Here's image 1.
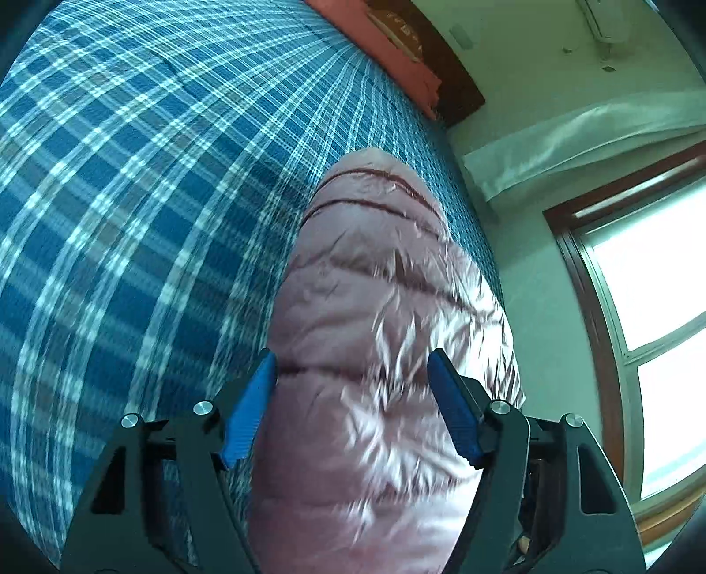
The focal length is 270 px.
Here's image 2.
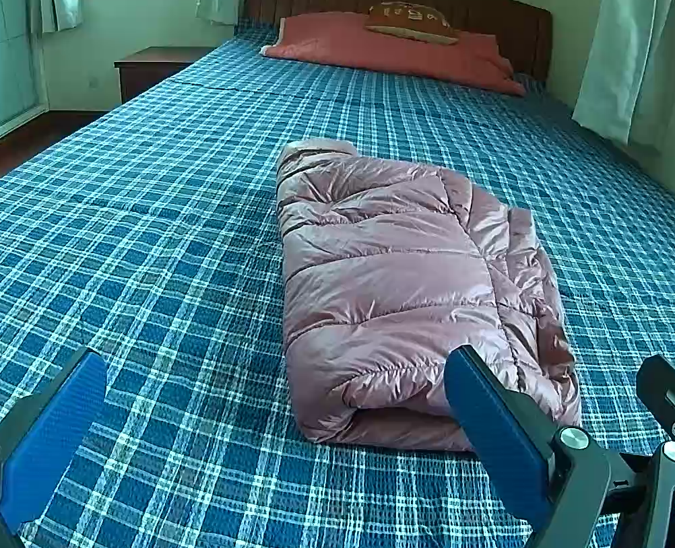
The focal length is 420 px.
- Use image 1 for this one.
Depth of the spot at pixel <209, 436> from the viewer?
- The z-distance from the camera to the spot at pixel <209, 436> is 6.2cm.
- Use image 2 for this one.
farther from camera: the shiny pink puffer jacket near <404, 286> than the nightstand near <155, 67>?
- No
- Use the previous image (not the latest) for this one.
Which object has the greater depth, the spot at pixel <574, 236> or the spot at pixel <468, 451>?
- Between the spot at pixel <574, 236> and the spot at pixel <468, 451>, the one lying at greater depth is the spot at pixel <574, 236>.
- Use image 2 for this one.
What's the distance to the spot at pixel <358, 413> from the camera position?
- The spot at pixel <358, 413> lies at roughly 28.4cm from the camera.
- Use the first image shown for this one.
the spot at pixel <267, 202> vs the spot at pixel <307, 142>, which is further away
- Of the spot at pixel <267, 202> and the spot at pixel <307, 142>, the one farther from the camera is the spot at pixel <307, 142>.
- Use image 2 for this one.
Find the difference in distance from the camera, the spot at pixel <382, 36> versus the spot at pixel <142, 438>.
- The spot at pixel <382, 36> is more remote from the camera than the spot at pixel <142, 438> by 111.8cm.
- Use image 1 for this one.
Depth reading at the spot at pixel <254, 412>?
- From the lens, the spot at pixel <254, 412> is about 8.8cm away.
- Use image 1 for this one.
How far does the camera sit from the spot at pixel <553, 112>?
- The spot at pixel <553, 112> appears at a camera distance of 99.8cm.
